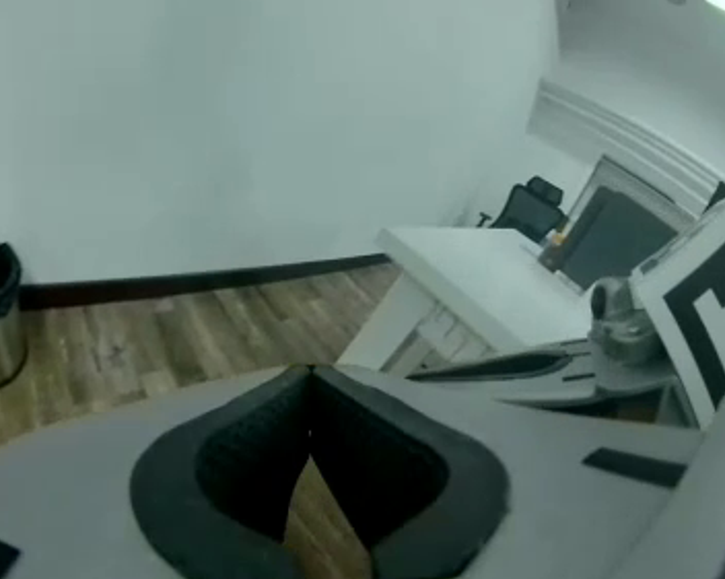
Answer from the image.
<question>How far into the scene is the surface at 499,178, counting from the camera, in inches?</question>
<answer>Approximately 129.0 in.</answer>
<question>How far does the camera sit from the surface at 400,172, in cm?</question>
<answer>Estimated at 165.8 cm.</answer>
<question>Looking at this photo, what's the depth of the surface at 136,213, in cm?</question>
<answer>The surface at 136,213 sits about 73.3 cm away.</answer>
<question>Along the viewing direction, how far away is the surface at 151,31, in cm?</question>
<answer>Depth: 43.6 cm.</answer>
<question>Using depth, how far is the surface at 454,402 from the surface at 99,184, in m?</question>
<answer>roughly 0.907 m</answer>
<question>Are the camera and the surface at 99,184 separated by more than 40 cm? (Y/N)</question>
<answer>Y.</answer>
